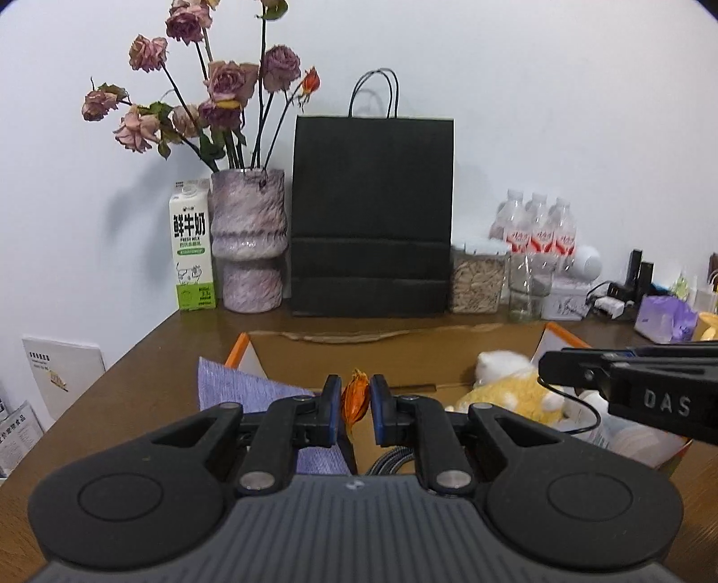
more distant: the wooden worktop located at [149, 382] or the milk carton located at [191, 245]:
milk carton
the black paper bag located at [371, 216] width (centimeters):
26
foreground pick, the yellow-and-white plush toy located at [512, 386] vs the black paper bag located at [371, 216]:
yellow-and-white plush toy
the purple cloth located at [252, 393] depth from viewpoint (centimeters):
22
